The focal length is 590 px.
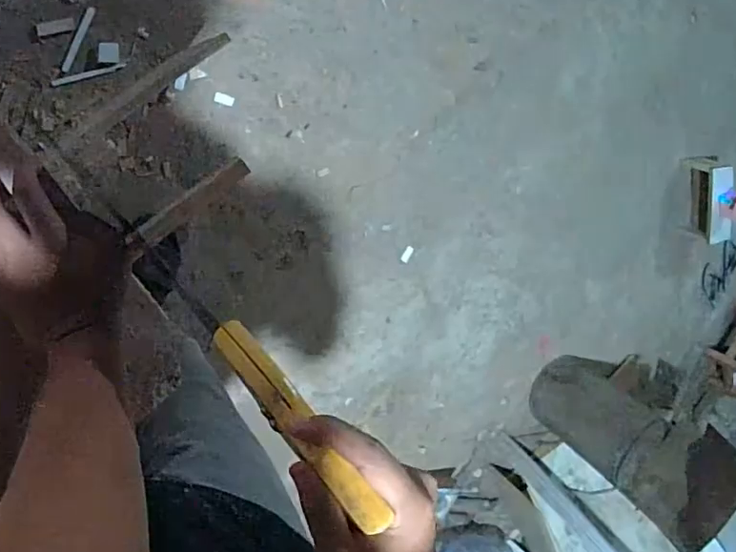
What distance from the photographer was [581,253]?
187.3cm

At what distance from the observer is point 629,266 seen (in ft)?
6.748

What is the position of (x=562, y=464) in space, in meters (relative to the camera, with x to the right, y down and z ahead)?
(0.767, 0.647, 2.066)

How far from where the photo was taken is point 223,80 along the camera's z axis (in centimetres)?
116.2

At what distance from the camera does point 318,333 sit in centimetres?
145.2

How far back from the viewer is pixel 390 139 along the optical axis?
1.385 metres

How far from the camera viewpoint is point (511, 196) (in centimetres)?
163.7

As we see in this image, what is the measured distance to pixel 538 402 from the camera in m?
1.980

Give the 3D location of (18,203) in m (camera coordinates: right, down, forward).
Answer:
(-0.234, -0.061, 0.353)

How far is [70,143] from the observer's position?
1031 mm

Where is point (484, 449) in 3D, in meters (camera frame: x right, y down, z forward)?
(0.411, 0.552, 1.891)

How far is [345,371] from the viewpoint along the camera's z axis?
5.063ft
